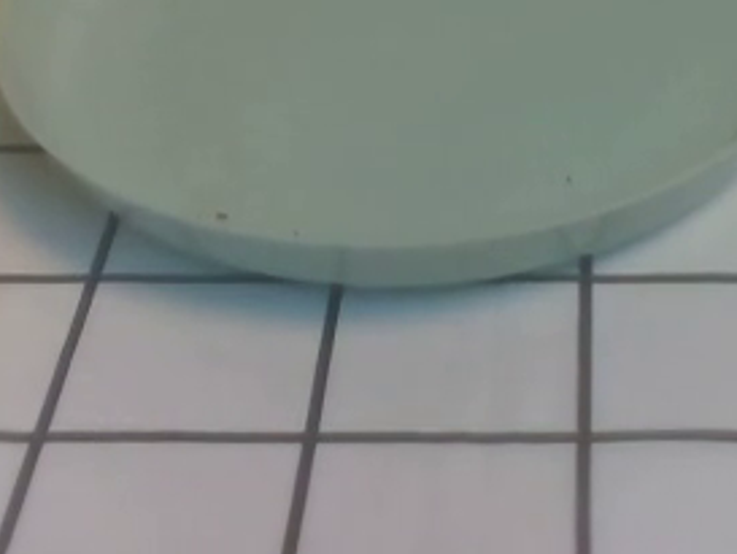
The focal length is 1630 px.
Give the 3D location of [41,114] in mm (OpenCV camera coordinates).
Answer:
(-71, -35, 364)

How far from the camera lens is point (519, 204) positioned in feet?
1.111

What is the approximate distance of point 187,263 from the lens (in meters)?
0.343

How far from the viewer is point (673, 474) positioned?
0.951 feet

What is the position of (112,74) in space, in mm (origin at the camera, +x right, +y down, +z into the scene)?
(-59, -47, 383)

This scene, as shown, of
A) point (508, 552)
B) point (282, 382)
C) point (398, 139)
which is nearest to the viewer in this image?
point (508, 552)

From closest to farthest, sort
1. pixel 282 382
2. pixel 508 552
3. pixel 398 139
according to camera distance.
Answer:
pixel 508 552
pixel 282 382
pixel 398 139

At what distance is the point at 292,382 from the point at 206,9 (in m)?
0.121

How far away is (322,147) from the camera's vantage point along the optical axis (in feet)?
1.177

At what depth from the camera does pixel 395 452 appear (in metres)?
0.301

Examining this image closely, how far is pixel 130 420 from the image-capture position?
0.314m

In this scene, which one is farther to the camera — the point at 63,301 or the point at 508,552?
the point at 63,301

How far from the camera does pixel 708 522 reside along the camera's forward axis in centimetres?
28.2

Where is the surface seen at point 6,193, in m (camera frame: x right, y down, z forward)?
(-0.078, -0.018, 0.365)

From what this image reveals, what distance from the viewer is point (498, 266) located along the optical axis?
1.037 ft

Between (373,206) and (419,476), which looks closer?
(419,476)

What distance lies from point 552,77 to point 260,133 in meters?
0.067

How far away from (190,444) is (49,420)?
28 millimetres

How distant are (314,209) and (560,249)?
0.185 feet

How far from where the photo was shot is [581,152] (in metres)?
0.348

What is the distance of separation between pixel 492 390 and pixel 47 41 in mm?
145

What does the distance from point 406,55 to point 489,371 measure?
0.322ft
